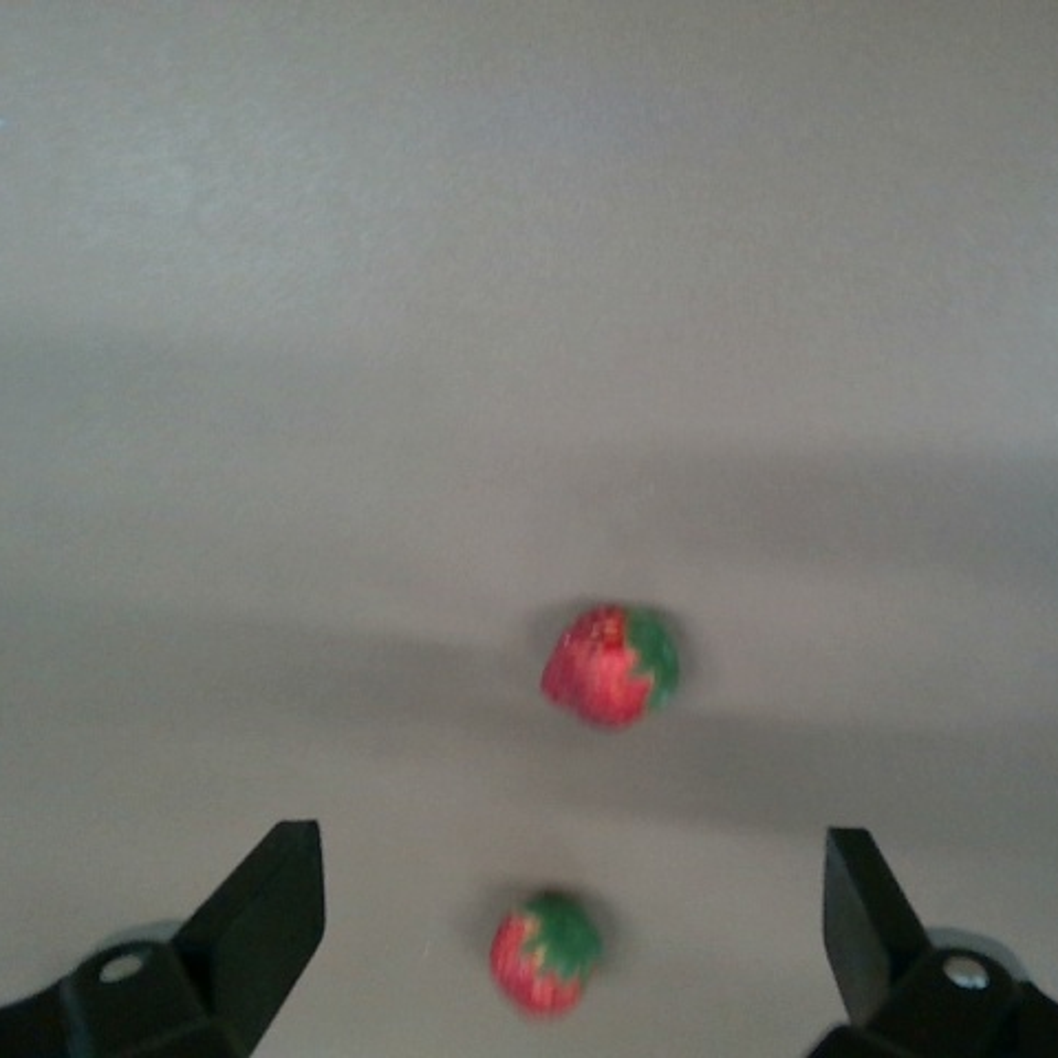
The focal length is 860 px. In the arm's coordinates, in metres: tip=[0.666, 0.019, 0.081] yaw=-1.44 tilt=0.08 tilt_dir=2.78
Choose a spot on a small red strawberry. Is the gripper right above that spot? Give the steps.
Small red strawberry: pixel (611, 671)
Going straight down, the gripper lands at: (604, 714)
Offset right in the image ≈ 0.002 m
Offset up in the image ≈ 0.013 m
Image right, in the arm's axes = (cos(yaw), sin(yaw)) = (cos(-1.44), sin(-1.44)) = (0.130, -0.991)
Image up, in the arm's axes = (-sin(yaw), cos(yaw)) = (0.991, 0.130)
Move = offset right × image right + offset up × image up = 0.002 × (0.130, -0.991) + 0.013 × (0.991, 0.130) = (0.013, 0.000) m
Goal = tip + move = (0.666, 0.019) + (0.013, 0.000) = (0.679, 0.019) m
Distance to move = √(0.013² + 0.000²) = 0.013 m
Lined up (within 0.02 m)? 0.013 < 0.02, so yes
